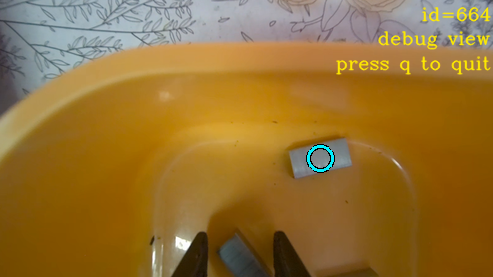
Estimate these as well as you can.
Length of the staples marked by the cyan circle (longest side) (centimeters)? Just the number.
2.7
